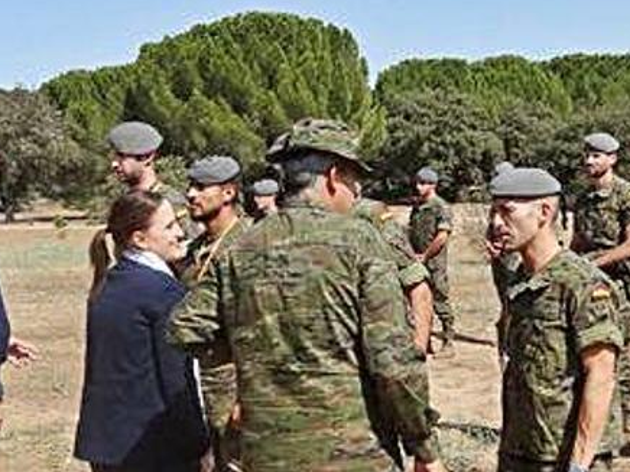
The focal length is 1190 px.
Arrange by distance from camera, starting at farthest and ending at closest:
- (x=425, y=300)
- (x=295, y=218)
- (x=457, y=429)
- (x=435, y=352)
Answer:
(x=435, y=352), (x=457, y=429), (x=425, y=300), (x=295, y=218)

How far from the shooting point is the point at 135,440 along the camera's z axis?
13.1ft

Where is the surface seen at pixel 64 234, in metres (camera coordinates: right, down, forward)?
(-7.26, -0.04, 35.47)

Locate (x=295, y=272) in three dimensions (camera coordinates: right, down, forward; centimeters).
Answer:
(-6, 11, 348)

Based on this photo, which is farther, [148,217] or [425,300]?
[425,300]

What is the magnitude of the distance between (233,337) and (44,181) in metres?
44.7

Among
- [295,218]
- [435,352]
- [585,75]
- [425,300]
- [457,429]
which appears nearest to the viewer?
[295,218]

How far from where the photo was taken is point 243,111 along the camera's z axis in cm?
4721

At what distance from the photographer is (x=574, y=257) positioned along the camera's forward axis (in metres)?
3.88

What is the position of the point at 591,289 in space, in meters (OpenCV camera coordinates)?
(0.89, 0.17, 3.77)

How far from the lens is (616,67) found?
65.8m

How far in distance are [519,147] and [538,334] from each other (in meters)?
43.3

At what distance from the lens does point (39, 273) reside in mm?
22841

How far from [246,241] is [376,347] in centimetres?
52

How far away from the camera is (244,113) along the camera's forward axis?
47204 mm

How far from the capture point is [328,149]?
11.8 feet

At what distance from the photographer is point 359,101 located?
49560mm

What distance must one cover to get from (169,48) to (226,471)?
45.9 meters

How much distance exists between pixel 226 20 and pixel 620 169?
1895cm

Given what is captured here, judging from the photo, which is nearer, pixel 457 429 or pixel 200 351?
pixel 200 351

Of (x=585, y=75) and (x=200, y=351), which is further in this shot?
(x=585, y=75)

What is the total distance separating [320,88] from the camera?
1898 inches

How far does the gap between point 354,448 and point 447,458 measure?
4318 millimetres
